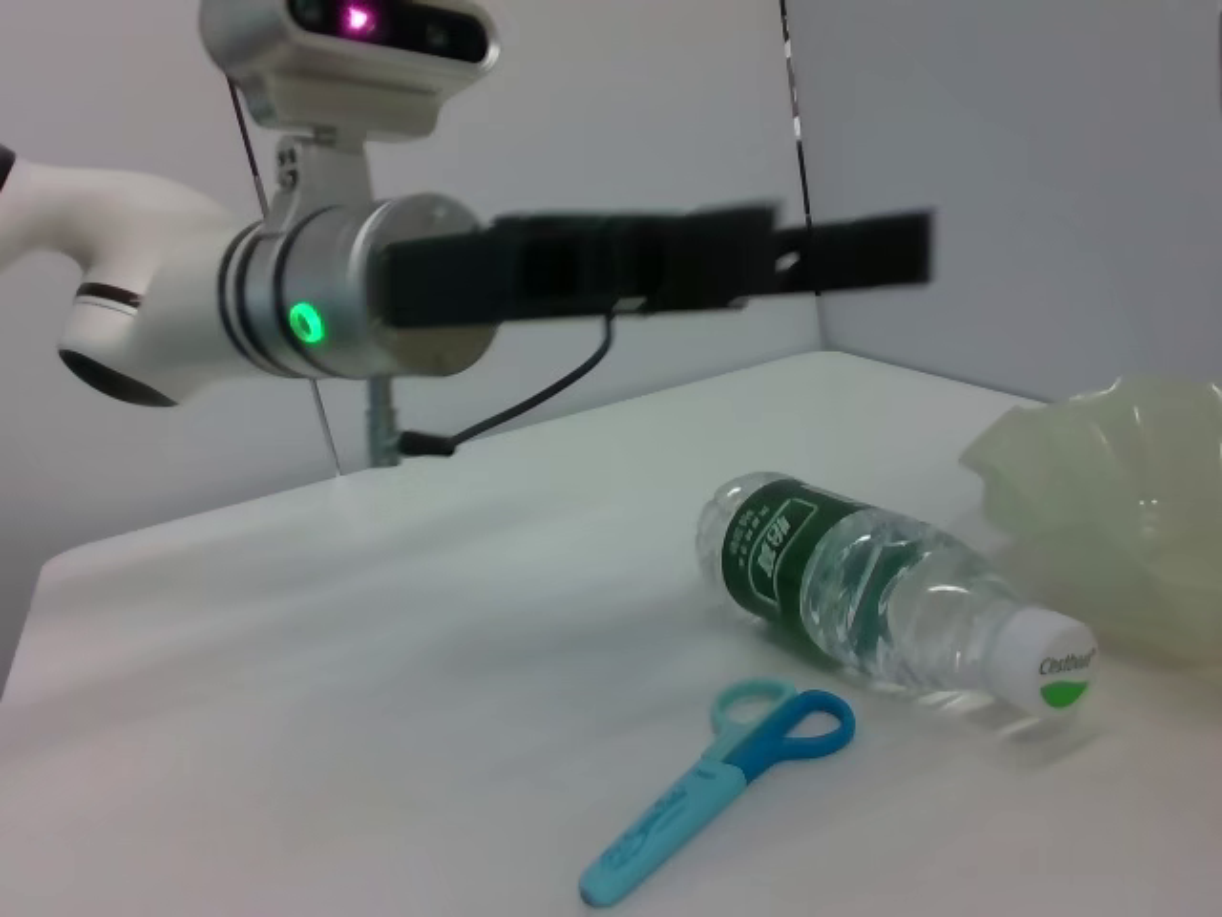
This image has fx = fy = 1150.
What's the minimum gripper opening that fits around the bottle at pixel (888, 593)? I need it in cm. Round it. Answer in a sentence.
The bottle at pixel (888, 593) is approximately 6 cm in width.
What depth does the camera see the scissors at pixel (745, 749) at? I need it in cm. Round it. Answer in a sentence.
The photo places the scissors at pixel (745, 749) at a depth of 39 cm.
Checking: how far is the bottle at pixel (888, 593) from my camera right now? I need it in cm. Round it. Answer in a sentence.
The photo places the bottle at pixel (888, 593) at a depth of 40 cm.
